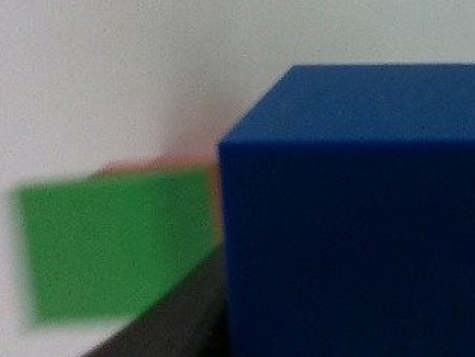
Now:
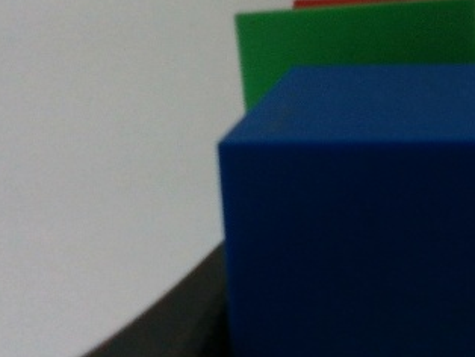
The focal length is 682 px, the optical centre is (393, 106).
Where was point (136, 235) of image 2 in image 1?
[16, 338]
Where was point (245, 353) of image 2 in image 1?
on the gripper
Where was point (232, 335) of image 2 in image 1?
on the gripper
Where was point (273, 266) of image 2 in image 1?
on the gripper
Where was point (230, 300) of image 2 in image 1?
on the gripper
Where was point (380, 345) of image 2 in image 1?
moved
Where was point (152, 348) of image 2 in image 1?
on the gripper
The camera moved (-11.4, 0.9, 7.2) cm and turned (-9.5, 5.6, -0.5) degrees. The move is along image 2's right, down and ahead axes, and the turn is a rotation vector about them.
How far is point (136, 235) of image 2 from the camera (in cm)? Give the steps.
Match in image 1: (16, 338)
Lens distortion: small
Without the rotation = (16, 338) rotated by (9.5, -5.6, 0.5) degrees = (-59, 224)
Parallax in x = -59 - 136 = -195 px
Pixels from centre = -59 - 393 = -452 px
Depth = (focal length * move right - pixels from centre * move ahead) / parallax = (682 * (-11.4) - (-452) * 7.2) / (-195) = (-7774.8 - (-3254.4)) / (-195) = -4520.4 / (-195) = 23.2 cm
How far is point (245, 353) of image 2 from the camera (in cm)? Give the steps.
Match in image 1: it moves with the camera, so can't triangulate
Depth by eye: about 9.1 cm
